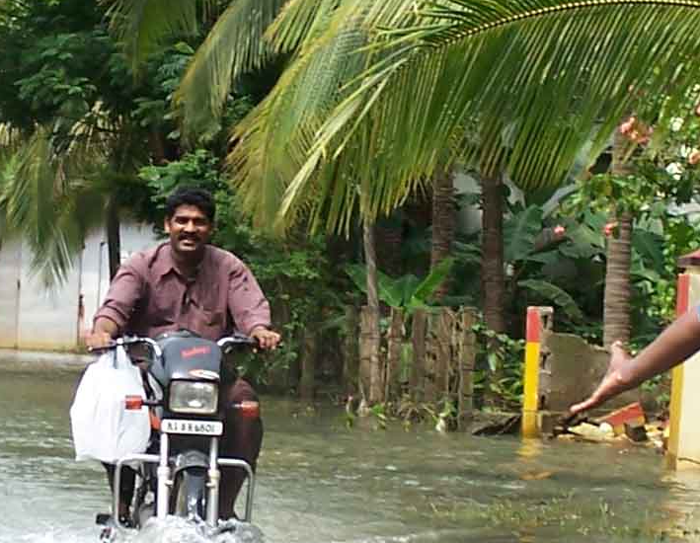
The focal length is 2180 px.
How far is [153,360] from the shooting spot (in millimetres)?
8742

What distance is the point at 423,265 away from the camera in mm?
26923

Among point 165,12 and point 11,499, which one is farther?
point 165,12

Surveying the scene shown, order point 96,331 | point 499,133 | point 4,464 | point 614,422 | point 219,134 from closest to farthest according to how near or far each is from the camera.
point 96,331
point 499,133
point 4,464
point 614,422
point 219,134

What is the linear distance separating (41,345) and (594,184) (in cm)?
2557

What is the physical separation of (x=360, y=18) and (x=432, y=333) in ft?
31.2

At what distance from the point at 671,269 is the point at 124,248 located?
1952 cm

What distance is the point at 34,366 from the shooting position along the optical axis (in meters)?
31.0

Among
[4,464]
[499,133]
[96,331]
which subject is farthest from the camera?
[4,464]

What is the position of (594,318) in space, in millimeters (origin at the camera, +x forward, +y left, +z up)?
(26046, -2943, -564)

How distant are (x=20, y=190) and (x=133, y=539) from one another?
24253 millimetres

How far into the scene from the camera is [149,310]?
9.04m

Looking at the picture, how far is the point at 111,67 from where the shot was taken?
84.1 feet

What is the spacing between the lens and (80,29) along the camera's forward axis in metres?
26.3

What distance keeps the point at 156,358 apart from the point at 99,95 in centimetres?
1796

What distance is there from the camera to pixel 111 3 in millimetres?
25528

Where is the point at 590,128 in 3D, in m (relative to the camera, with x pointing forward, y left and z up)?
(10.36, -1.15, 0.68)

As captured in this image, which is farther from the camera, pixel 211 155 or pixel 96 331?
pixel 211 155

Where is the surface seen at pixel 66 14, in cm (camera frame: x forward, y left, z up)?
(2624, 337, 307)

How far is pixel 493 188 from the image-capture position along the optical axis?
21.7m

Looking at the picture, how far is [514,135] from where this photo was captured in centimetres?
1064

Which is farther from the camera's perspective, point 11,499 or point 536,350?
point 536,350

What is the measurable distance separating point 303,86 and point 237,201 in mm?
8806
